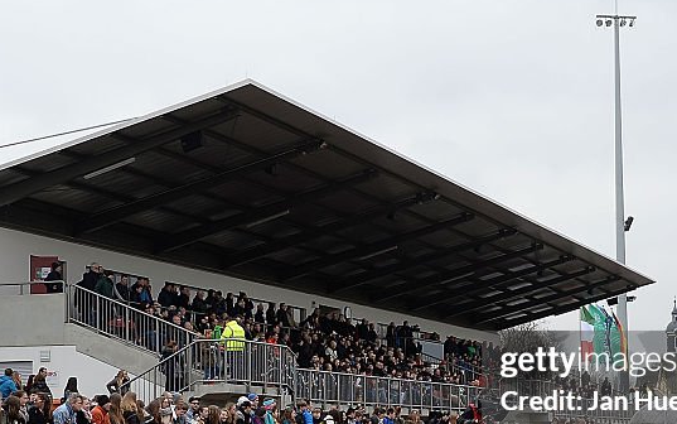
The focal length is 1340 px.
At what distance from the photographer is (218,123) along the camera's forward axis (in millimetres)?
31679

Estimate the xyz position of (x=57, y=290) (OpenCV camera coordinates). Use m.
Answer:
(-7.27, 2.04, 34.74)

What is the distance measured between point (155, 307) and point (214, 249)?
7044mm

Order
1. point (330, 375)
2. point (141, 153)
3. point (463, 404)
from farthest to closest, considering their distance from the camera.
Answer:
1. point (463, 404)
2. point (330, 375)
3. point (141, 153)

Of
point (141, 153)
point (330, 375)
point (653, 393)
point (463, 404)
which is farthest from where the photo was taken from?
point (653, 393)

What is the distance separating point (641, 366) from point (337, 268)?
3423 cm

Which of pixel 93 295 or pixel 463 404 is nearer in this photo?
pixel 93 295

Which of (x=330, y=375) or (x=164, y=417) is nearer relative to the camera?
(x=164, y=417)

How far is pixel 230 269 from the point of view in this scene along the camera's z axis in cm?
4442

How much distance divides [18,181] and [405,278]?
938 inches

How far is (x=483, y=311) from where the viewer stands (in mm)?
65814

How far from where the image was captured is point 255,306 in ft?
148

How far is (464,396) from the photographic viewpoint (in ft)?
178

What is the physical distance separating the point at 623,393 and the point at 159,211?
31.7 metres

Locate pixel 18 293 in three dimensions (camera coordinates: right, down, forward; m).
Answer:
(-8.06, 2.05, 33.81)

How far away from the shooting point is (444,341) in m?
61.6

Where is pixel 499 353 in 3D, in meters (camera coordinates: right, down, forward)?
(8.19, 7.20, 67.81)

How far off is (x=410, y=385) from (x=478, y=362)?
16007 millimetres

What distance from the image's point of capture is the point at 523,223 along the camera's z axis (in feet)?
158

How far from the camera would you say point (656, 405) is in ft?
223

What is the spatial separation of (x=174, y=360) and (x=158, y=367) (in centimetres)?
62

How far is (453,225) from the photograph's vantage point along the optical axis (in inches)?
1852

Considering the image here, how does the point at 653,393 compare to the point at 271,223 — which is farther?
the point at 653,393
